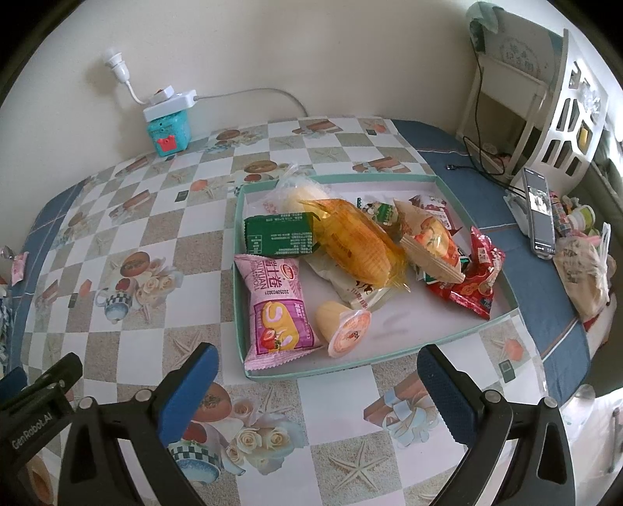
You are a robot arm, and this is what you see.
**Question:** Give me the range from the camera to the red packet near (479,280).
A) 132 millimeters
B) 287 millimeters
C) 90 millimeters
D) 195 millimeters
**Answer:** D

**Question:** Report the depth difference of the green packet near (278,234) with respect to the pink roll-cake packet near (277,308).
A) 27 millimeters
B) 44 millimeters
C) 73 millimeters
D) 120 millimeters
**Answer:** B

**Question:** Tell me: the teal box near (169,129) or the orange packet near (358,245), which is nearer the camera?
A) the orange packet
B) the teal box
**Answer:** A

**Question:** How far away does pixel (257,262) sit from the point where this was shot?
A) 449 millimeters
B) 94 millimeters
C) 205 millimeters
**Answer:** C

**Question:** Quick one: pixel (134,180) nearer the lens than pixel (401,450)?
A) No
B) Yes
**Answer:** A

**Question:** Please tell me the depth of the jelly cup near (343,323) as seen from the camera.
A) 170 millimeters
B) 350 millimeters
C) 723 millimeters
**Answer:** A

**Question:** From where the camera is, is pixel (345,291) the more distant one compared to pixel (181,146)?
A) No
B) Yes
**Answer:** A

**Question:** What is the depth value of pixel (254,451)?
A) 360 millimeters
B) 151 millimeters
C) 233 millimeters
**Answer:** B

